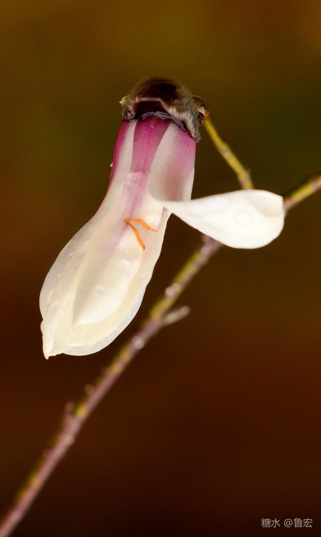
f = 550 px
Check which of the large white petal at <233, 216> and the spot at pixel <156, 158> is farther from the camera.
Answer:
spot at pixel <156, 158>
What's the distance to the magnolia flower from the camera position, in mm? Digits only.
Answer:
170
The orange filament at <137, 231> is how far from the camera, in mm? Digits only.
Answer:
169
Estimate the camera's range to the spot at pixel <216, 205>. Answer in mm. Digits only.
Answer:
148
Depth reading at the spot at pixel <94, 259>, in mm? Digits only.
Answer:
166
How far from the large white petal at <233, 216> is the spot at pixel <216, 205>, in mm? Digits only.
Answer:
6
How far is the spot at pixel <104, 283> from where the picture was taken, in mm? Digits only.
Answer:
163
